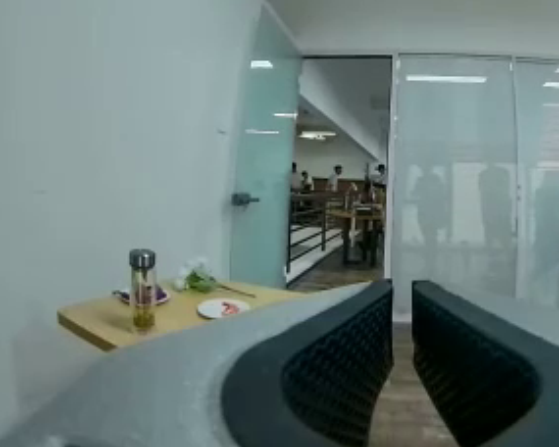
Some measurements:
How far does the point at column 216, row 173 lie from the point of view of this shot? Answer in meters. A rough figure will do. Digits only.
1.9
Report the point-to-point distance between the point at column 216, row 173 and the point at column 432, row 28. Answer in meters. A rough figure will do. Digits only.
2.1
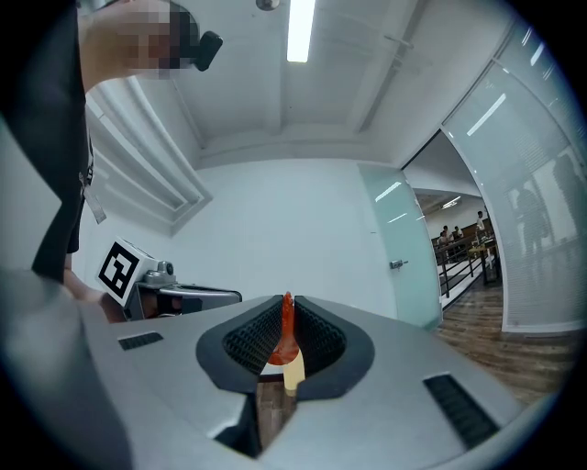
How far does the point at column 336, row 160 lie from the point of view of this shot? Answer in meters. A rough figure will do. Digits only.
1.7
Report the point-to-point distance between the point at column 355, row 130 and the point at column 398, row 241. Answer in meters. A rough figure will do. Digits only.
2.1
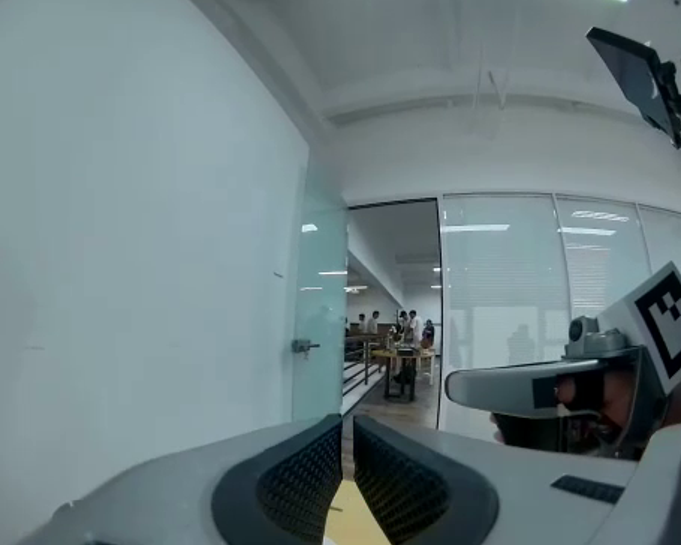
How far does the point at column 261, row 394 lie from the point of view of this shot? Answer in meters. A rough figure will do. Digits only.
1.0
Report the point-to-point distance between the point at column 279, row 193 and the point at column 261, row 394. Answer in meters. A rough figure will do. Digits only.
1.1
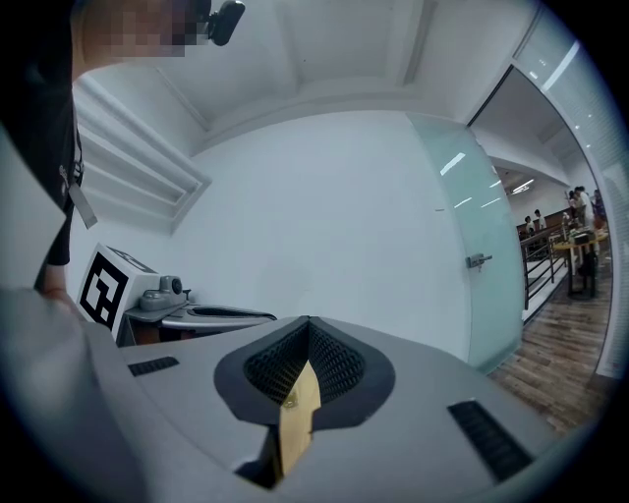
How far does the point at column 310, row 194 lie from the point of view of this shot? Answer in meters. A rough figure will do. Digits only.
1.0
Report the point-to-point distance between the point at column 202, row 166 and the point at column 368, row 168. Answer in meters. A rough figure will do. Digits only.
1.5
